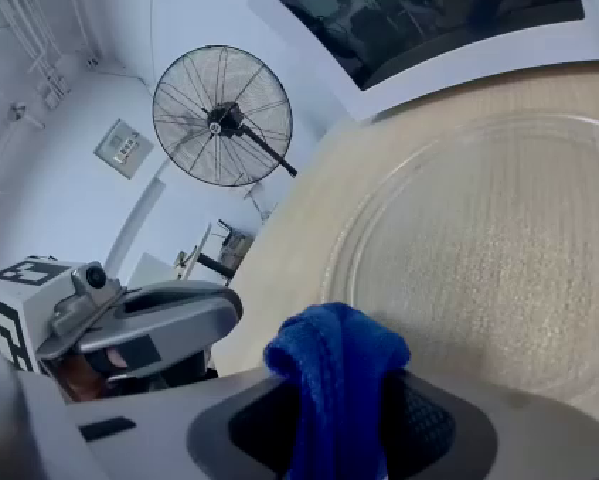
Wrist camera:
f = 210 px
Input: What's the camera depth reading for point [373, 422] in centimetres? Just the number.
Output: 6.3
Input: What distance is there between point [204, 240] and point [438, 368] in centimetres? Just the number.
Output: 159.9
Input: how far apart point [506, 339] and point [380, 92]
Give it in centimetres. Just the number.
Output: 31.2
Input: How far back from the lens is point [357, 421] in centimetres? Just the number.
Output: 6.4
